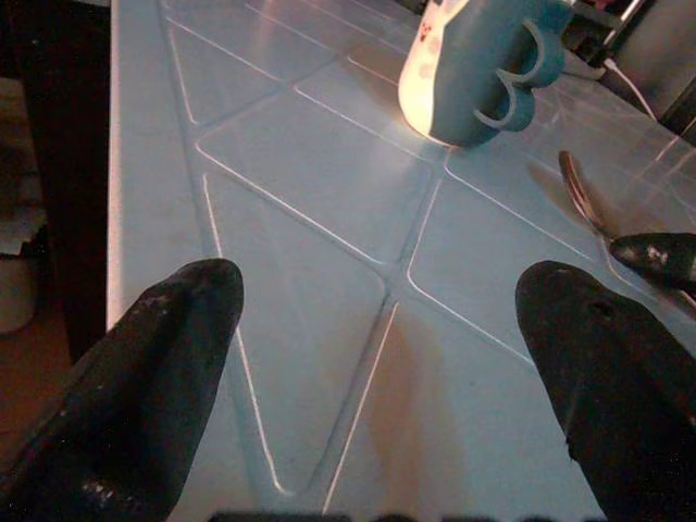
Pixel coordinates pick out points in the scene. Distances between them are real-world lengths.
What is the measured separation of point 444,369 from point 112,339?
105 millimetres

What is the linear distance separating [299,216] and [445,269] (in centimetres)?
6.4

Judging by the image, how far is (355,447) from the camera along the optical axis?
0.375 feet

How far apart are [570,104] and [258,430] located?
1.710ft

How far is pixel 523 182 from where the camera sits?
28.0 cm

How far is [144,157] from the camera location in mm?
171

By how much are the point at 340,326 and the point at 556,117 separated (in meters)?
0.391

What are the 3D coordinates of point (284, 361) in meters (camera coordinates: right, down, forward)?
(-0.019, 0.029, 0.125)

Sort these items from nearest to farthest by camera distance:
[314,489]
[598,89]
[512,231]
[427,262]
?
[314,489] < [427,262] < [512,231] < [598,89]

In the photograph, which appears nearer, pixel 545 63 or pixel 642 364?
pixel 642 364

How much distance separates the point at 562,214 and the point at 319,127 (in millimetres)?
153

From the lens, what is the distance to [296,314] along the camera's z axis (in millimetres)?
139

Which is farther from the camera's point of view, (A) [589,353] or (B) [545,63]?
(B) [545,63]

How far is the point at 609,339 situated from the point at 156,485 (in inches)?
2.93

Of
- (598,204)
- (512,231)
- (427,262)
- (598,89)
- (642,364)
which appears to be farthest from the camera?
(598,89)

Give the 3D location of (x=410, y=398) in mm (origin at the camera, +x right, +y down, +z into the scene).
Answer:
(17, 41, 131)

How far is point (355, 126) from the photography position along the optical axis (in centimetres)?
25.3

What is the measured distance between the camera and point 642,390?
6.5cm

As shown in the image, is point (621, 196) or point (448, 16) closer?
point (448, 16)

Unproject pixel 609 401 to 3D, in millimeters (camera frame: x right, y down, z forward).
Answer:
(41, 23, 71)

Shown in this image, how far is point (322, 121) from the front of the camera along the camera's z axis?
24.4 centimetres

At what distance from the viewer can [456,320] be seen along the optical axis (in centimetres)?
16.4

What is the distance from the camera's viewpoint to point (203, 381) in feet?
0.267
